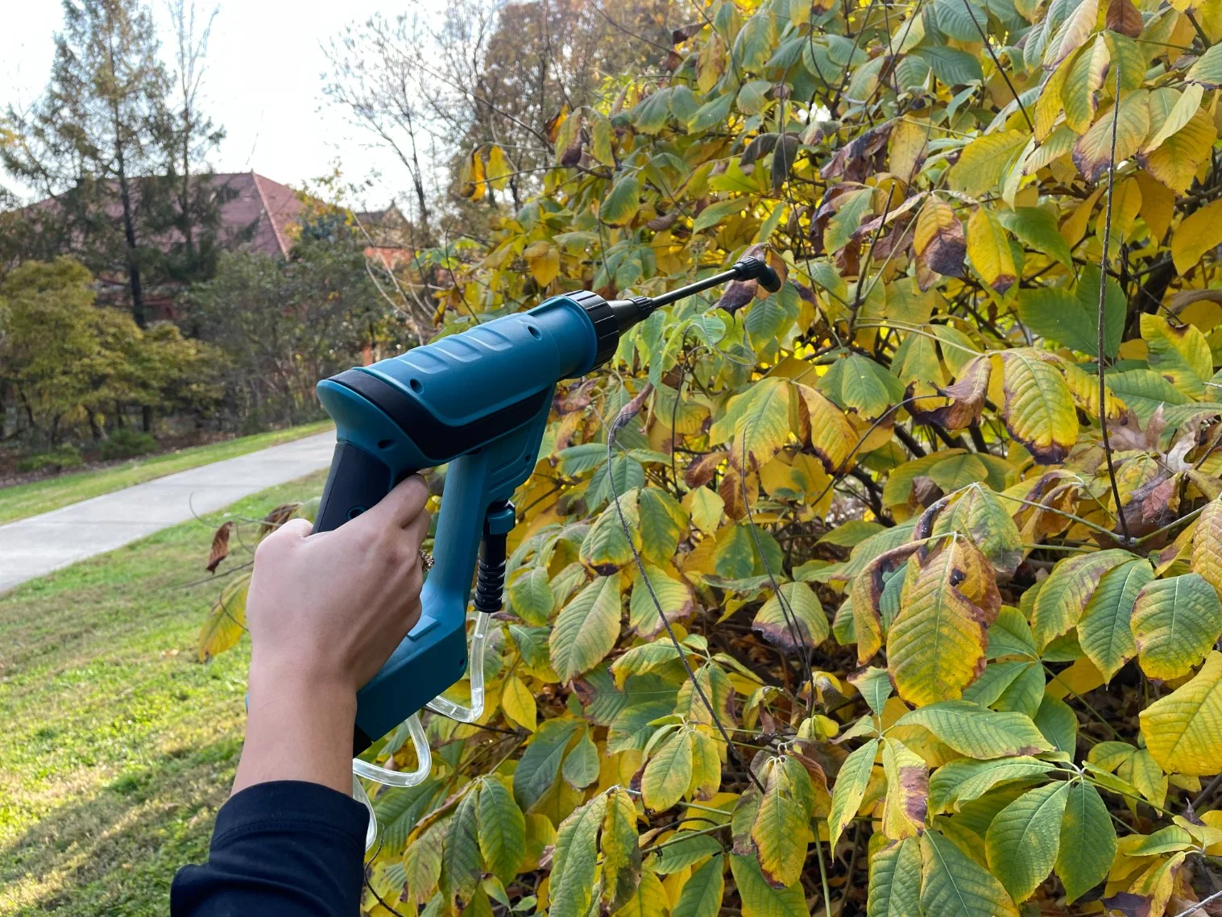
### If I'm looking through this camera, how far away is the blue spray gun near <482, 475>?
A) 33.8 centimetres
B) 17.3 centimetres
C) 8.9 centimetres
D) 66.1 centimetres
D

